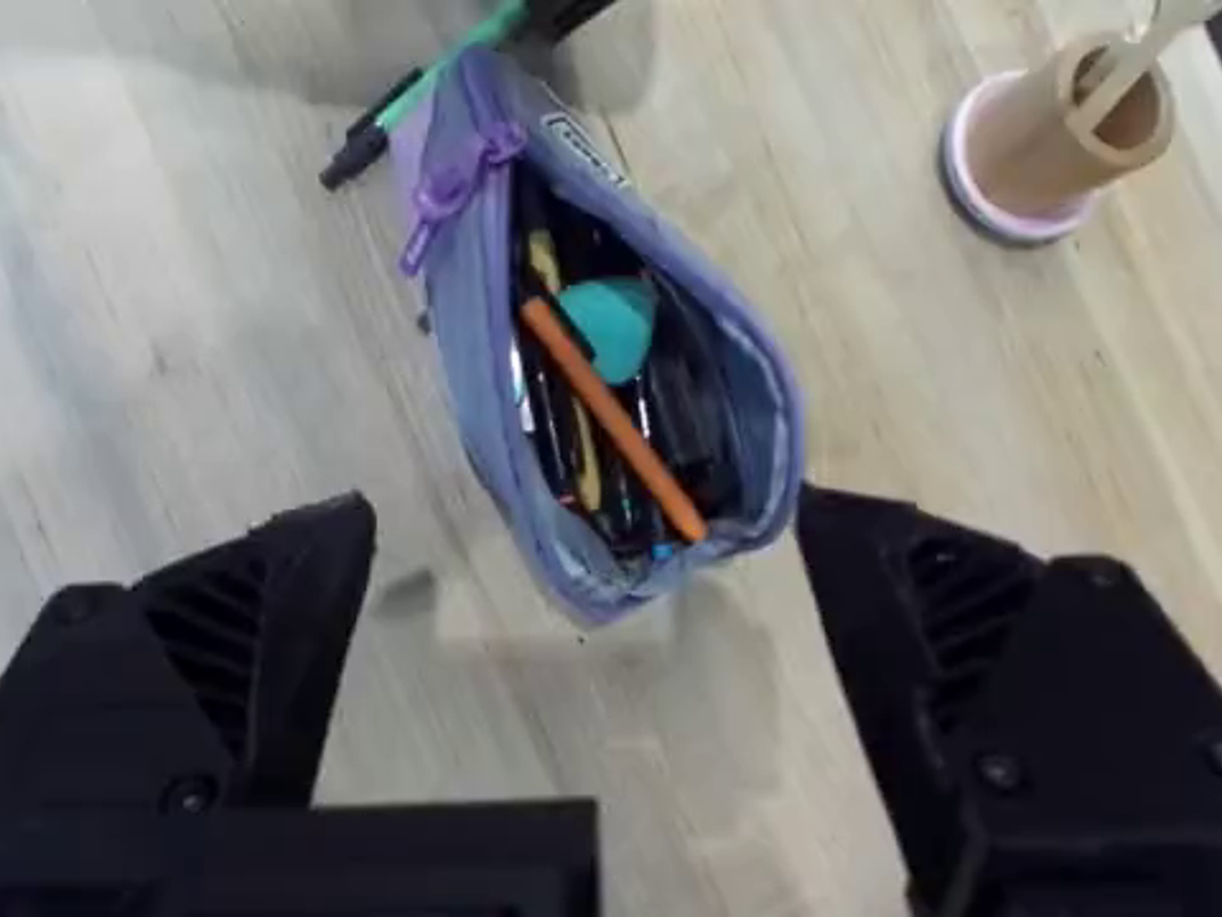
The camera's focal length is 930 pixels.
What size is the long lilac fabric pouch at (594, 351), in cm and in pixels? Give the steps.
Real span ≈ 19.9 cm
Edges: (440, 82), (714, 561)
Span in the image = sqrt((714 - 440)^2 + (561 - 82)^2) = 552 px
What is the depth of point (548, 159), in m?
0.306
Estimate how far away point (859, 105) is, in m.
0.433
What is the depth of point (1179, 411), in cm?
44.5
